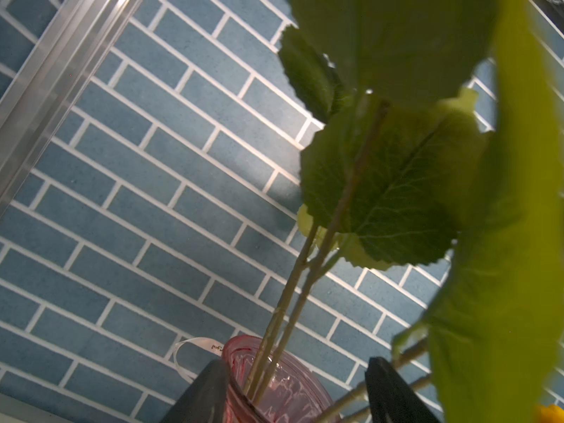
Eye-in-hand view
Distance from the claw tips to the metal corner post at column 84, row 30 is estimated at 15 in.
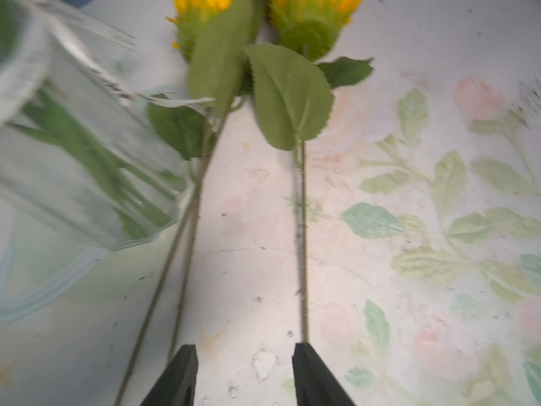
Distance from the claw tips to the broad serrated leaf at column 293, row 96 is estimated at 7 in.
